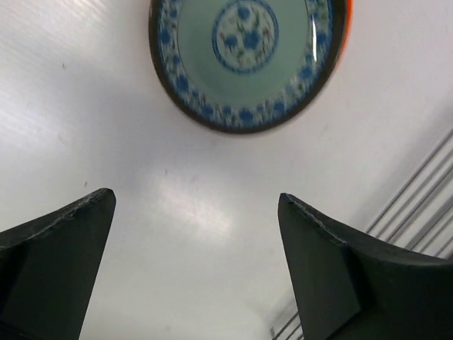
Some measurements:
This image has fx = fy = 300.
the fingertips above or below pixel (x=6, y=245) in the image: Above.
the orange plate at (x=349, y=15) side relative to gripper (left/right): Right.
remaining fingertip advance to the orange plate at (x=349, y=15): 15.4 centimeters.
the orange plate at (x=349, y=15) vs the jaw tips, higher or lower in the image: Higher.
